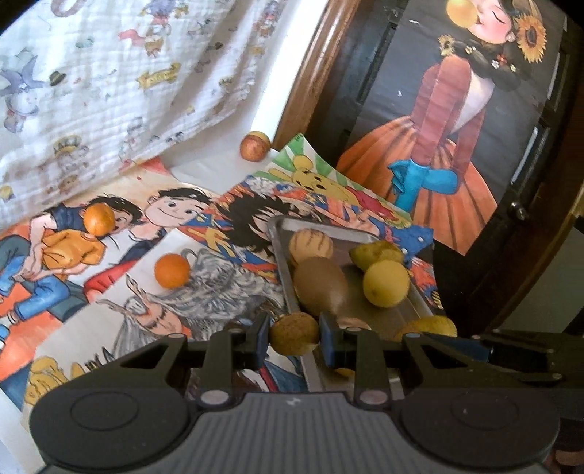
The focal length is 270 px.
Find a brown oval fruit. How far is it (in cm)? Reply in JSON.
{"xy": [321, 285], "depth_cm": 24.8}
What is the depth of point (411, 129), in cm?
75.5
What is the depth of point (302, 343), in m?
0.133
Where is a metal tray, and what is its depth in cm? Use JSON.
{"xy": [386, 321], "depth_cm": 29.5}
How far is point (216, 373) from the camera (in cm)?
7.0
